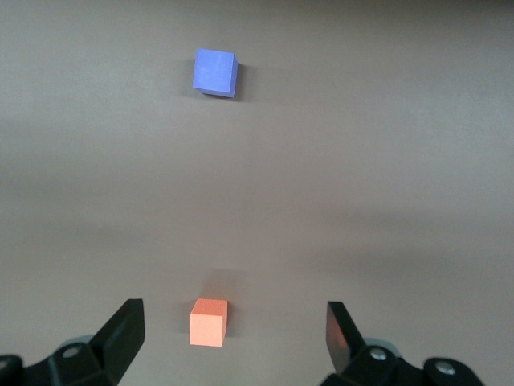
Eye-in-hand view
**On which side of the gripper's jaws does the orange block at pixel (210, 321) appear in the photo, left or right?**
left

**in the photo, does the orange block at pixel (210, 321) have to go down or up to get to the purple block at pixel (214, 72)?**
up

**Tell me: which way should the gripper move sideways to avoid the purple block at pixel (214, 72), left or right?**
right

